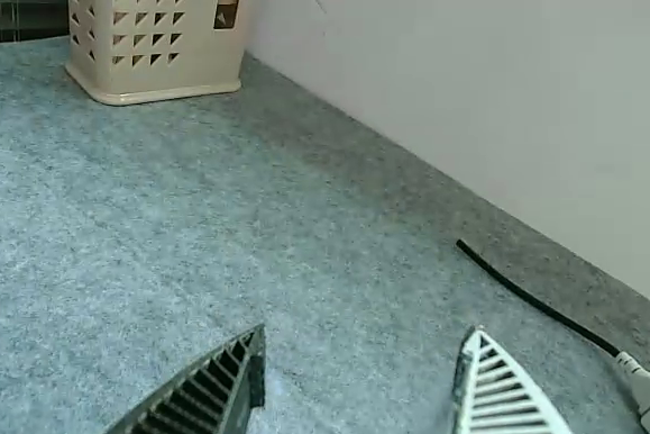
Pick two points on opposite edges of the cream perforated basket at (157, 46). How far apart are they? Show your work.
Actual span ≈ 13.6 cm
Edges: (70, 52), (244, 52)
Span in the image = 244 − 70 = 174 px
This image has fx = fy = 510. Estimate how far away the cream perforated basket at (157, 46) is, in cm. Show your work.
Depth = focal length × actual span / span in the image = 510 × 13.6 / 174 = 39.9 cm
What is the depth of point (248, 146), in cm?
39.6
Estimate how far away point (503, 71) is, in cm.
40.5
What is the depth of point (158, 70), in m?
0.386
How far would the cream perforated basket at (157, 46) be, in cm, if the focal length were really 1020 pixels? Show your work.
Depth = focal length × actual span / span in the image = 1020 × 13.6 / 174 = 79.7 cm
